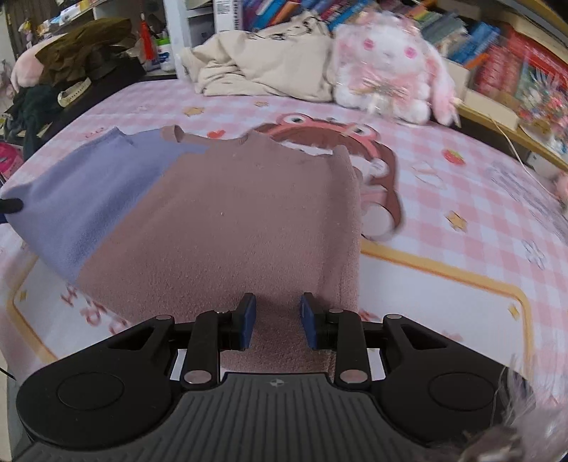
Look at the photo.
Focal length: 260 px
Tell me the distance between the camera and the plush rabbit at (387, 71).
approximately 30.1cm
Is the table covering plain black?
No, it is pink and white checked with printed cartoon designs.
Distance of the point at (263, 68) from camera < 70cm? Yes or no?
yes
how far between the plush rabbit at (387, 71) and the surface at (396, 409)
approximately 39.9cm
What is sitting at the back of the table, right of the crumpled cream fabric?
It is a fluffy pale plush toy with pink patches.
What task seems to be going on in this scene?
Folding a piece of cloth
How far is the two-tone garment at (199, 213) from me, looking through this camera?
approximately 19.6cm
